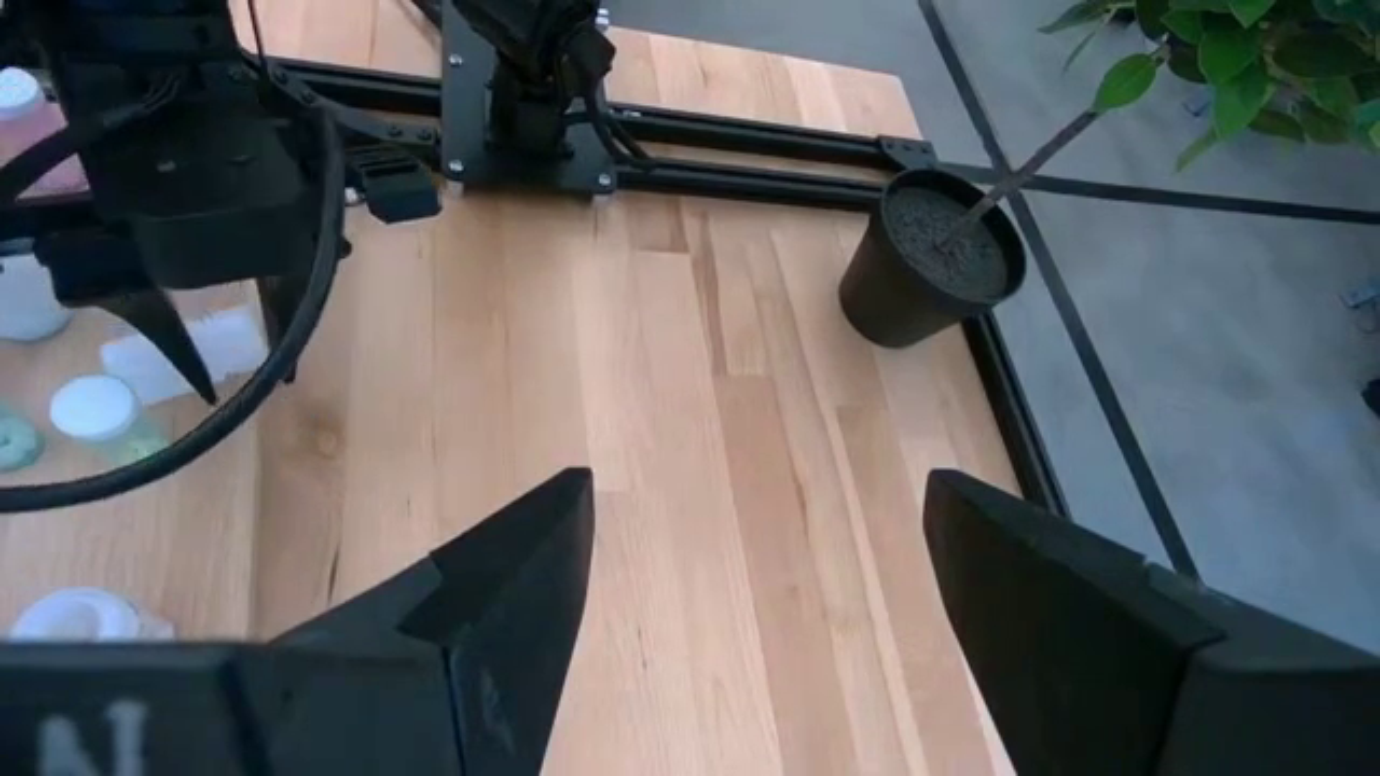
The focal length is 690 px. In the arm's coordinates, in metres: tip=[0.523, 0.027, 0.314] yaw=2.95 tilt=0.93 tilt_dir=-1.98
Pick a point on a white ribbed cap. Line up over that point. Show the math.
White ribbed cap: at (22, 93)
Going straight down, the gripper lands at: (552, 711)
Error right in the image ≈ -0.293 m
Error up in the image ≈ 0.248 m
Image right, in the arm's axes = (cos(yaw), sin(yaw)) = (cos(2.95), sin(2.95)) = (-0.982, 0.190)
Image up, in the arm's axes = (-sin(yaw), cos(yaw)) = (-0.190, -0.982)
Move = error right × image right + error up × image up = -0.293 × (-0.982, 0.190) + 0.248 × (-0.190, -0.982) = (0.241, -0.299) m
Goal = tip + move = (0.523, 0.027) + (0.241, -0.299) = (0.764, -0.272) m
Distance to move = √(0.241² + (-0.299)²) = 0.384 m
Already lined up (within 0.02 m)? 0.384 ≥ 0.02, so no
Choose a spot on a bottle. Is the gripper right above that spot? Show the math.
Bottle: at (98, 417)
Going straight down, the gripper lands at: (552, 711)
Error right in the image ≈ -0.205 m
Error up in the image ≈ 0.090 m
Image right, in the arm's axes = (cos(yaw), sin(yaw)) = (cos(2.95), sin(2.95)) = (-0.982, 0.190)
Image up, in the arm's axes = (-sin(yaw), cos(yaw)) = (-0.190, -0.982)
Move = error right × image right + error up × image up = -0.205 × (-0.982, 0.190) + 0.090 × (-0.190, -0.982) = (0.184, -0.127) m
Goal = tip + move = (0.523, 0.027) + (0.184, -0.127) = (0.707, -0.100) m
Distance to move = √(0.184² + (-0.127)²) = 0.224 m
Lined up (within 0.02 m)? 0.224 ≥ 0.02, so no
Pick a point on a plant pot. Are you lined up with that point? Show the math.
Plant pot: at (908, 300)
Going straight down, the gripper lands at: (552, 711)
Error right in the image ≈ 0.220 m
Error up in the image ≈ 0.273 m
Image right, in the arm's axes = (cos(yaw), sin(yaw)) = (cos(2.95), sin(2.95)) = (-0.982, 0.190)
Image up, in the arm's axes = (-sin(yaw), cos(yaw)) = (-0.190, -0.982)
Move = error right × image right + error up × image up = 0.220 × (-0.982, 0.190) + 0.273 × (-0.190, -0.982) = (-0.268, -0.226) m
Goal = tip + move = (0.523, 0.027) + (-0.268, -0.226) = (0.255, -0.199) m
Distance to move = √((-0.268)² + (-0.226)²) = 0.351 m
Lined up (within 0.02 m)? 0.351 ≥ 0.02, so no
